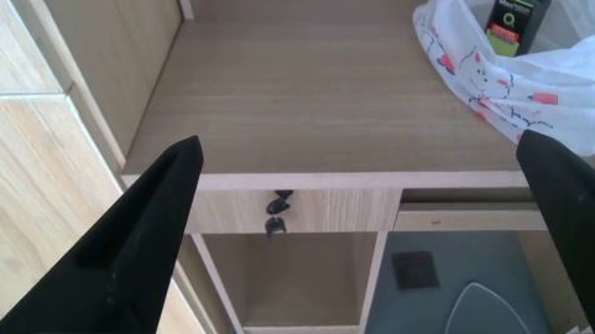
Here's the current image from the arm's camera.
Please identify which of the point at column 287, row 3 and the point at column 124, row 62 is nearest the camera.
1) the point at column 287, row 3 2) the point at column 124, row 62

2

Which is closer: the point at column 188, row 165, the point at column 278, row 131?
1) the point at column 278, row 131 2) the point at column 188, row 165

2

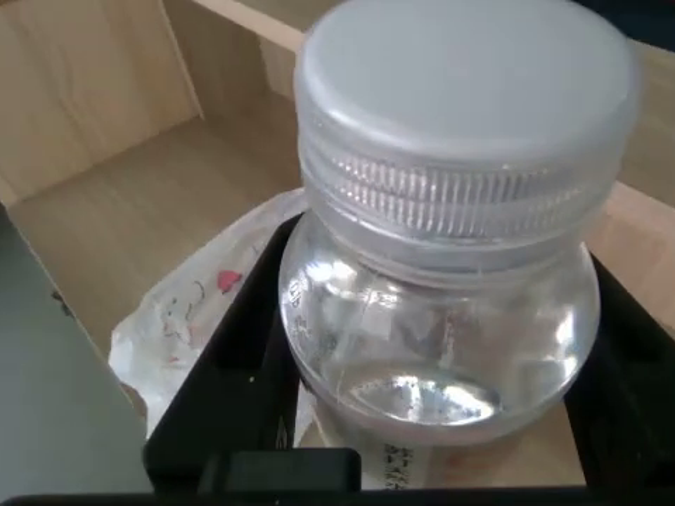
Please identify which of the point at column 26, row 360 and the point at column 127, row 45 is nearest the camera.
1) the point at column 127, row 45 2) the point at column 26, row 360

1

Which is closer: the point at column 0, row 457, the point at column 232, row 197?
1) the point at column 0, row 457 2) the point at column 232, row 197

2

